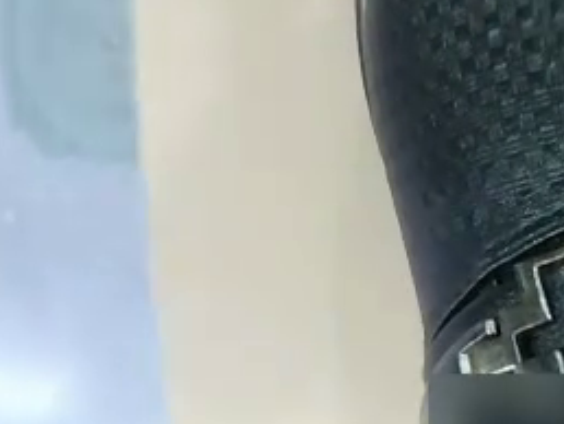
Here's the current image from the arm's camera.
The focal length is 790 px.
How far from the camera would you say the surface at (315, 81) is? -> around 25.1 cm
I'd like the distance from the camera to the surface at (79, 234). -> around 123.9 cm
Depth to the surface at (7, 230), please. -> around 125.9 cm
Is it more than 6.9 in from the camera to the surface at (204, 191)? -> yes
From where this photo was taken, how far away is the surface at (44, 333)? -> around 131.2 cm
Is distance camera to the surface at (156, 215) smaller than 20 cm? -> no
